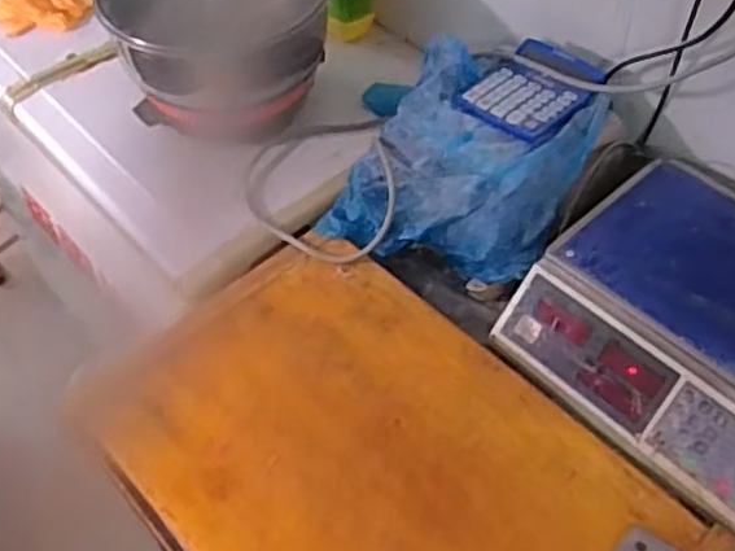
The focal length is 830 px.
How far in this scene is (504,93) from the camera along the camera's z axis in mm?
985

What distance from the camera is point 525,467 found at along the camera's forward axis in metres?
0.824

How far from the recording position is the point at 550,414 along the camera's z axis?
0.862 metres

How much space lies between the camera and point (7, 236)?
89.47 inches

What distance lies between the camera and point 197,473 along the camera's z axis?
83.4 centimetres

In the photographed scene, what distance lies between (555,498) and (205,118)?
0.708 meters

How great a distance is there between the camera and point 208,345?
939mm

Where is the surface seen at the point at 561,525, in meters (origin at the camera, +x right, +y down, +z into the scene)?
(0.183, 0.235, 0.777)

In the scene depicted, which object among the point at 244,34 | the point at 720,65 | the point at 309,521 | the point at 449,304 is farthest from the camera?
the point at 244,34

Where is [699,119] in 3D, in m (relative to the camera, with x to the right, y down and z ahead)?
(0.394, -0.185, 0.955)

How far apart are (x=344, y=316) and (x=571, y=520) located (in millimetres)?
335

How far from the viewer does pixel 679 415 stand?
2.708 feet

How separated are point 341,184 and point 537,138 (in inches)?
10.95

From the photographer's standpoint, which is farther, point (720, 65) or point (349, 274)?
point (349, 274)

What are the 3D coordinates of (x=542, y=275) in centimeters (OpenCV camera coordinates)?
(19.6, 0.0, 91.6)

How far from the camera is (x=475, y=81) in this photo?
39.39 inches

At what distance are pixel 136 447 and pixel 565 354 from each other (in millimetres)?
459

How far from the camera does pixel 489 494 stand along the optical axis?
2.647 feet

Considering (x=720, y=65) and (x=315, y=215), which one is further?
(x=315, y=215)

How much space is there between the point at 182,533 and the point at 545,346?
0.420 metres

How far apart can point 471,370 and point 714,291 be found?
27.6cm

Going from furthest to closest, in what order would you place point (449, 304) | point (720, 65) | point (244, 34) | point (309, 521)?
1. point (244, 34)
2. point (449, 304)
3. point (720, 65)
4. point (309, 521)

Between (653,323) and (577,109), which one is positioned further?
(577,109)
